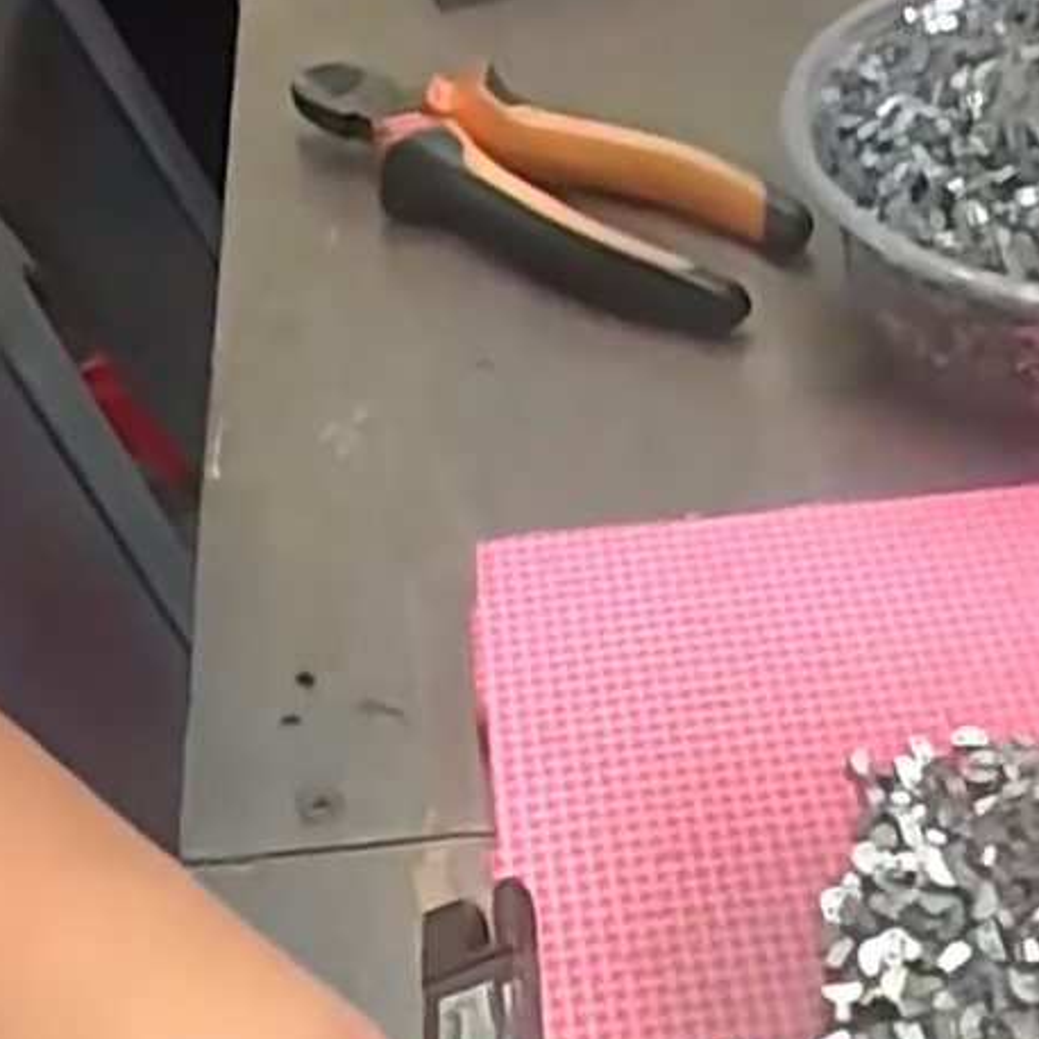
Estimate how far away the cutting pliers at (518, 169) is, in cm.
43.9
